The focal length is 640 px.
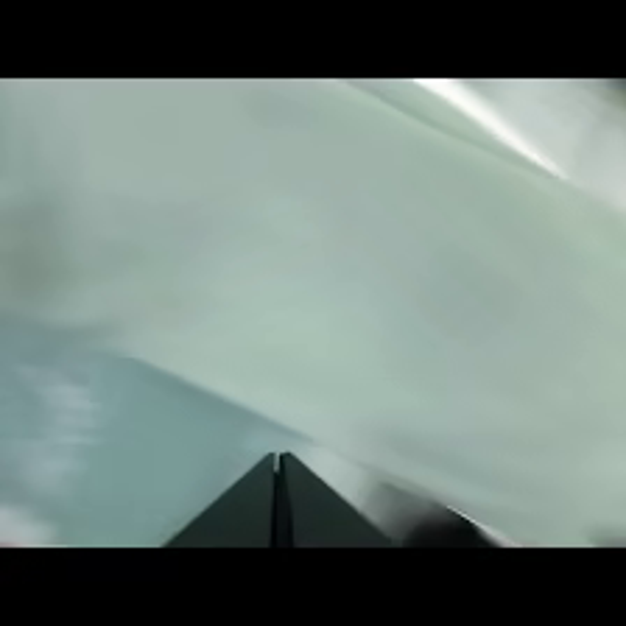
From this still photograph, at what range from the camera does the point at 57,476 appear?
0.43 meters

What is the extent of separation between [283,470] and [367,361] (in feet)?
0.70

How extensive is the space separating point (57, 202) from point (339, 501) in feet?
0.95

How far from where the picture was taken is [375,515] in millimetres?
415

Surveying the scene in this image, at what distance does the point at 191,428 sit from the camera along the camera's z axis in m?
0.42

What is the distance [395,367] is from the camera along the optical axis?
0.38 metres

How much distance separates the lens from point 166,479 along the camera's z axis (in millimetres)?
434

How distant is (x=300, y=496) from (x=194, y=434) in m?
0.27

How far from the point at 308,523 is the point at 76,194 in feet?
0.95

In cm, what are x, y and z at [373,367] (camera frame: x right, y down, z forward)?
(6.1, 1.2, 38.3)

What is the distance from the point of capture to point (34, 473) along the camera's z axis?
42.3 cm

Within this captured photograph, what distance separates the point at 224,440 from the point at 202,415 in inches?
0.88

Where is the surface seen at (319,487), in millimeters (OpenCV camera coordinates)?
(12, 36, 165)

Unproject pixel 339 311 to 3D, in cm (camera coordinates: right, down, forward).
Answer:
(4.0, -2.1, 37.5)

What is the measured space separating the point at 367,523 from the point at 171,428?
0.960 feet

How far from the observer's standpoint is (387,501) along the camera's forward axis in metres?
0.41

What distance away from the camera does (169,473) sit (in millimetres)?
433

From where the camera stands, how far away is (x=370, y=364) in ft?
1.25
